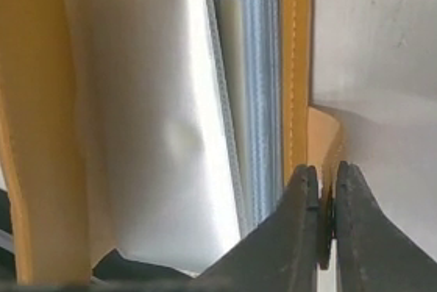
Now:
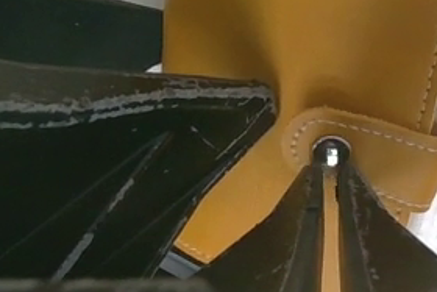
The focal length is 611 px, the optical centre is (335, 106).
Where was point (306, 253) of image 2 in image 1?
on the gripper
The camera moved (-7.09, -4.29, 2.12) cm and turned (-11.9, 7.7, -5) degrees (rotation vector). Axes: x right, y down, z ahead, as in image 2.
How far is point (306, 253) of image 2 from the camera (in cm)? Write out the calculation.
In image 1: it moves with the camera, so can't triangulate
Depth by eye ~ 10.1 cm
